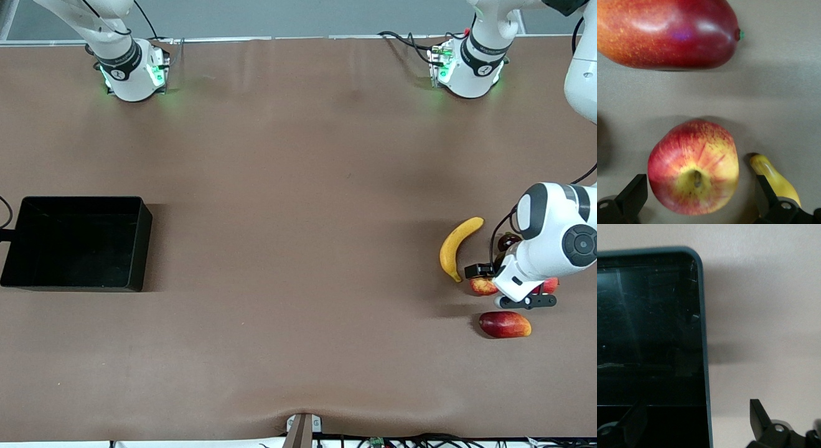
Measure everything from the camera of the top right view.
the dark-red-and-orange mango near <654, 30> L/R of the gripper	left
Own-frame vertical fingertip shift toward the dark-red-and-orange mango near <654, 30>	up
